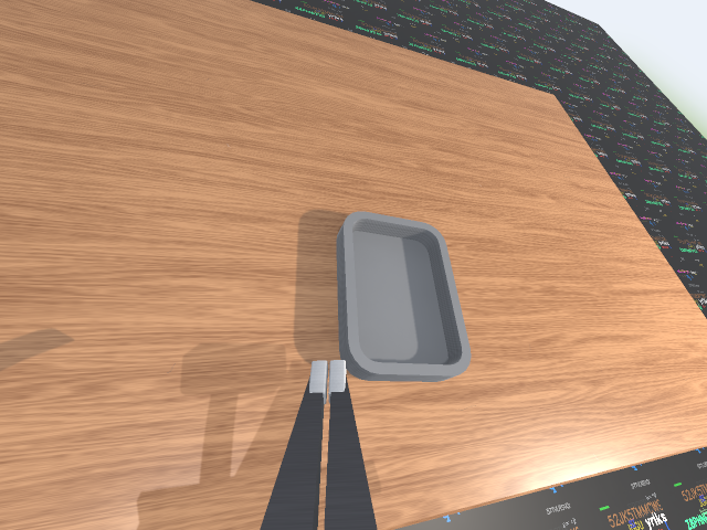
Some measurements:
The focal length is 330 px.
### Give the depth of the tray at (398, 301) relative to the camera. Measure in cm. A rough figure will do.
The camera is 28 centimetres from the tray at (398, 301).

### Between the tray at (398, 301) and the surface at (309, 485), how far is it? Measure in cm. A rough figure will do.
~19 centimetres

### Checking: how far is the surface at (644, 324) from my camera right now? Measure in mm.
376 millimetres from the camera.

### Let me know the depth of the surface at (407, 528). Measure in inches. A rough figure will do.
The surface at (407, 528) sits about 32 inches away.

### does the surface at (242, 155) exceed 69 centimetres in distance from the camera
No.

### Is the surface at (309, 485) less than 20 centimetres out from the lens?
Yes.

